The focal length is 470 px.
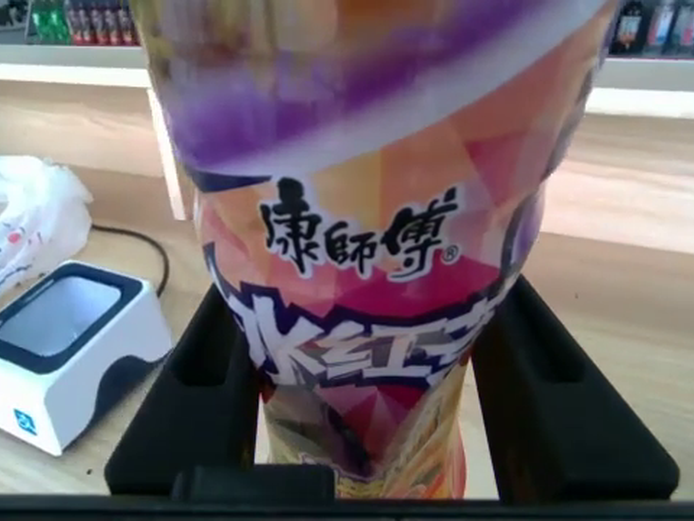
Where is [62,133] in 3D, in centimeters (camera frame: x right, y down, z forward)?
(-40.6, -18.0, 64.6)

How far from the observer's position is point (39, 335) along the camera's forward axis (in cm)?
29.1

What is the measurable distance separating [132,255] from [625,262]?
1.594 feet

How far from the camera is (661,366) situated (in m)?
0.341

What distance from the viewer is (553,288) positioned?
16.37 inches

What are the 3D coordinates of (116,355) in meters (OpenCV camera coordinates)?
(-0.156, 0.064, 0.308)

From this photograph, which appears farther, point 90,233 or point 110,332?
point 90,233

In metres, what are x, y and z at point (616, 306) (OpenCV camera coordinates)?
(0.222, 0.038, 0.392)

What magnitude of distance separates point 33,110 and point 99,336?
0.526 m

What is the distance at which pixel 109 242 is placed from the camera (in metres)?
0.507

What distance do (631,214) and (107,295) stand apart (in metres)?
0.454

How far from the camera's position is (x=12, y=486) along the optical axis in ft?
0.848

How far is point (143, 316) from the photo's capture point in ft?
1.072

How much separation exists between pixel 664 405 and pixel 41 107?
780mm

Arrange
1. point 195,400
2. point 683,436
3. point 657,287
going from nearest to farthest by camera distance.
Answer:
point 195,400 → point 683,436 → point 657,287

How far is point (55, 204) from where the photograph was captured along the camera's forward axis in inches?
18.12

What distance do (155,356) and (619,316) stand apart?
14.41 inches

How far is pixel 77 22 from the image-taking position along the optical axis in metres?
2.014

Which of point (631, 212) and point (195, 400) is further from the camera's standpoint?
point (631, 212)

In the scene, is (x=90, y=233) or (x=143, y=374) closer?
(x=143, y=374)

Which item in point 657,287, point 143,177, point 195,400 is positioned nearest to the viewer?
point 195,400

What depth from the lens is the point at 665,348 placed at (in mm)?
356

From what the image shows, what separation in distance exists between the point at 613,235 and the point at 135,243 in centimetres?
49.4
